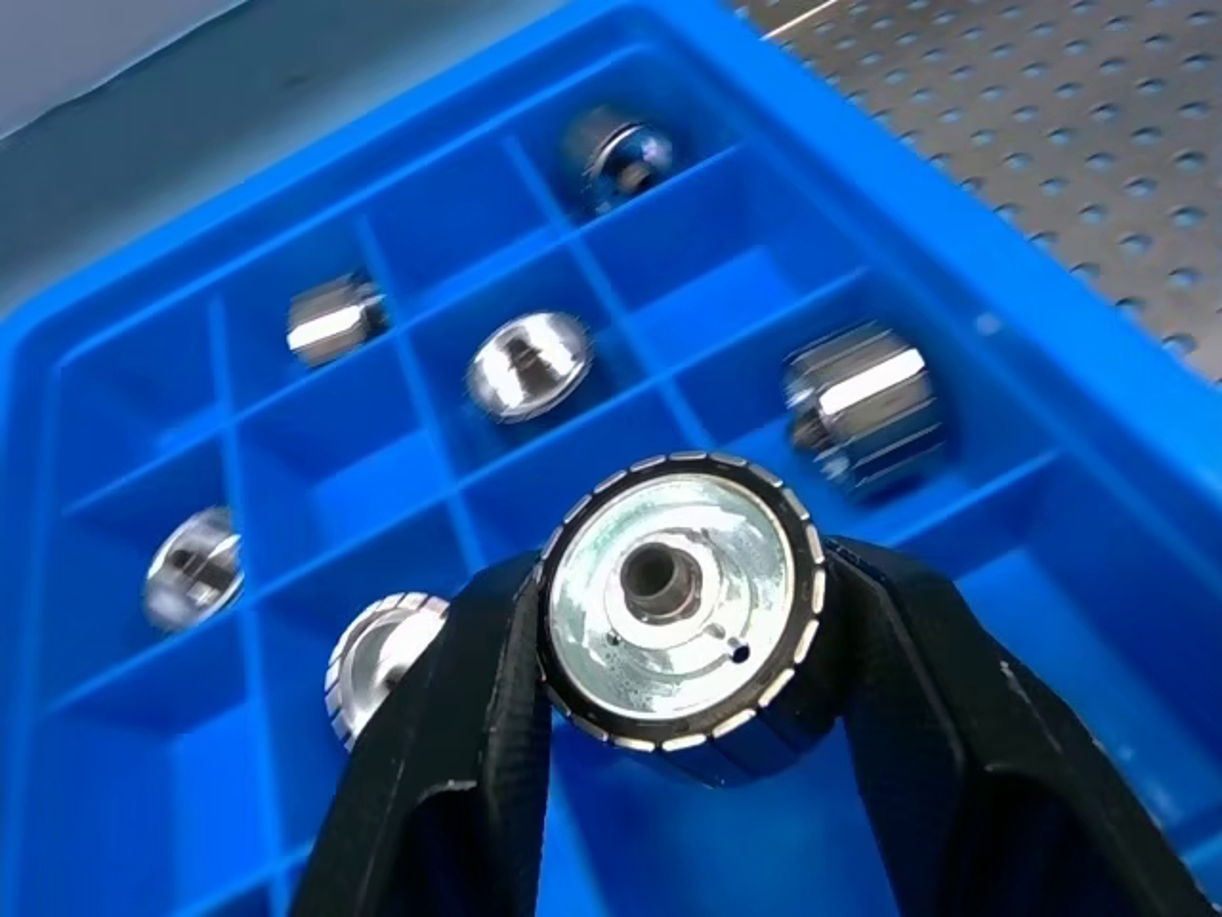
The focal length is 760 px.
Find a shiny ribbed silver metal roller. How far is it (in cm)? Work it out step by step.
Location: (690, 640)
Edge pixels: (682, 453), (696, 776)
Span in the image = sqrt((696 - 682)^2 + (776 - 453)^2) = 323 px
Real span ≈ 4.2 cm
Depth = focal length * real span / span in the image = 760 * 4.2 / 323 = 9.9 cm
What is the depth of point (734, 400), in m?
0.169
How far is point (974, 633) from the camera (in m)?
0.073
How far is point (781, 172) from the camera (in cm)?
17.0
